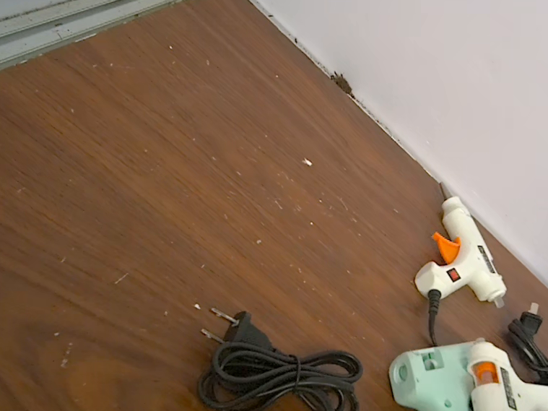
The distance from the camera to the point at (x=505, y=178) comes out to 519 mm.
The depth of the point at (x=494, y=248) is 511 mm.
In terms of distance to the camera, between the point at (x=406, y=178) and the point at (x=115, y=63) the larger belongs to the point at (x=406, y=178).
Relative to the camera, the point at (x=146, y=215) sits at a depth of 312 mm.
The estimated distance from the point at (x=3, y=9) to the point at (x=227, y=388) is 302 mm.
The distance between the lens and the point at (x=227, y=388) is 253 mm.
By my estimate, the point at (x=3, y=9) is 394 mm from the camera.
